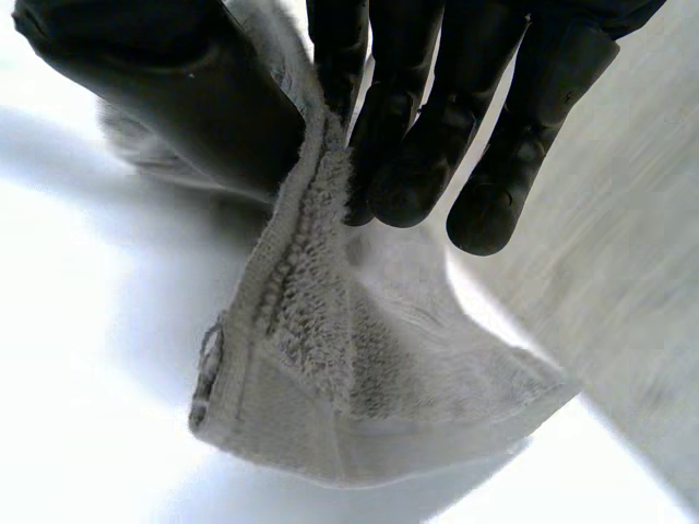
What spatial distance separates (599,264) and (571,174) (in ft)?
0.45

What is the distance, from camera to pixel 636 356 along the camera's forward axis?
1.797 ft

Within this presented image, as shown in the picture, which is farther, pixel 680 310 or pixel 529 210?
pixel 529 210

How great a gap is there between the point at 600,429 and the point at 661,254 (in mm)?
234

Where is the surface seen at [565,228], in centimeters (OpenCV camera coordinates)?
(31.8, -4.3, 62.0)

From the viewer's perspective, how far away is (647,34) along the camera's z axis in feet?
1.83

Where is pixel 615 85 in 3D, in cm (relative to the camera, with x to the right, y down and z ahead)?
(36.7, -23.5, 58.0)

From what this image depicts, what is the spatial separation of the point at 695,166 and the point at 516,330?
1.005ft

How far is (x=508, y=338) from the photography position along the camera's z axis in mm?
618

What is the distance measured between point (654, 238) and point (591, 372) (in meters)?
0.20

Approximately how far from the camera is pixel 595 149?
59.5cm

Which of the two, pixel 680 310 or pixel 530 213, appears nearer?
pixel 680 310

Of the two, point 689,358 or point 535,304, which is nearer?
point 689,358

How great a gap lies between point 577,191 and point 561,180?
2.8cm

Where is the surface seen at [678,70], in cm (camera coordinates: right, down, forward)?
(41.4, -23.4, 53.1)

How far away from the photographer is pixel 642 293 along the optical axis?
1.793 ft

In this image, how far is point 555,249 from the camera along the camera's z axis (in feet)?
2.06

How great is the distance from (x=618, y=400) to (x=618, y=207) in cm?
25.4

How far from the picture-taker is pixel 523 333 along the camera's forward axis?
652 mm

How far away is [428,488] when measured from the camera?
1.064 ft

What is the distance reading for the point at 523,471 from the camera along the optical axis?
397 mm
